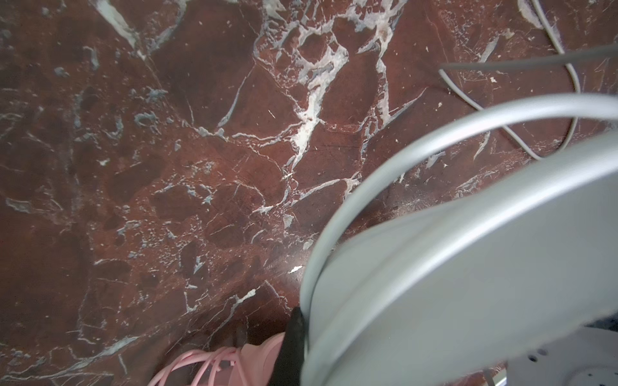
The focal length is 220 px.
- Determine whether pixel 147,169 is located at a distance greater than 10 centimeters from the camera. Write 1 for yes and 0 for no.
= 1
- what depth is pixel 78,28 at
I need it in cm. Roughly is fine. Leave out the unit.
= 16
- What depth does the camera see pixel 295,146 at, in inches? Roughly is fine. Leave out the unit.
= 8
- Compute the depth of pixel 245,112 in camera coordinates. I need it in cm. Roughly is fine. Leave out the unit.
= 19
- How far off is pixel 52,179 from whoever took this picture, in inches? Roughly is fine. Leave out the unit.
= 7
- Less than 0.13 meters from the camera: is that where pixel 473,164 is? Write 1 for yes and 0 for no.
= 0
